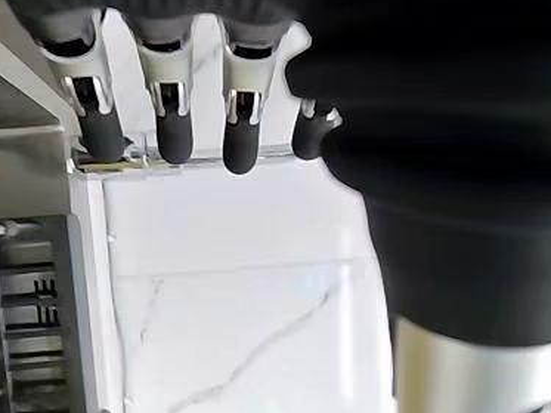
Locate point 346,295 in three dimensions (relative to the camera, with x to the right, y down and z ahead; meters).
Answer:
(0.090, 0.117, 0.595)

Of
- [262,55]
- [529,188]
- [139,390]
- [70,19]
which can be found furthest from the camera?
[139,390]

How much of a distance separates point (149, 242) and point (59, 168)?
0.181m

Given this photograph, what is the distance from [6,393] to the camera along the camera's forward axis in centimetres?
36.0

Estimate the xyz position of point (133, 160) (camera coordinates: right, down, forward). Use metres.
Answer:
(-0.134, -0.042, 0.420)

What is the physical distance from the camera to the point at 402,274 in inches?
2.44

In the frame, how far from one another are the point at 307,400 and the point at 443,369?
22.57 inches

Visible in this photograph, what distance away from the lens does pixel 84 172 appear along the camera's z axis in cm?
42.0

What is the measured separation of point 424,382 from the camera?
6.5cm

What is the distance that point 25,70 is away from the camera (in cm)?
31.7

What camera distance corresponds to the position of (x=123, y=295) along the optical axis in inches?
21.61

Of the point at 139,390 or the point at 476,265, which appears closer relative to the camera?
the point at 476,265

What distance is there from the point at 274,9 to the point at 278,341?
1.792 ft

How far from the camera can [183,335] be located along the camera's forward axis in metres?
0.560

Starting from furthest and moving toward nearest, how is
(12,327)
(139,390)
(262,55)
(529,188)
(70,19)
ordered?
(139,390)
(12,327)
(262,55)
(70,19)
(529,188)

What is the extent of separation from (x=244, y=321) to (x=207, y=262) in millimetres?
90

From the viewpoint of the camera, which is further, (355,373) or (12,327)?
(355,373)

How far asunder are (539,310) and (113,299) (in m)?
0.554

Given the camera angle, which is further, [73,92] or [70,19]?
[73,92]

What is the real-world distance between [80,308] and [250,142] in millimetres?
299

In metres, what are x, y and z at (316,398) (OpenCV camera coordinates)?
(0.053, 0.255, 0.587)

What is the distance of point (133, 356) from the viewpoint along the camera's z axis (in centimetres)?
54.9

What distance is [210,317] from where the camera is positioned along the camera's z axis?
0.566 metres
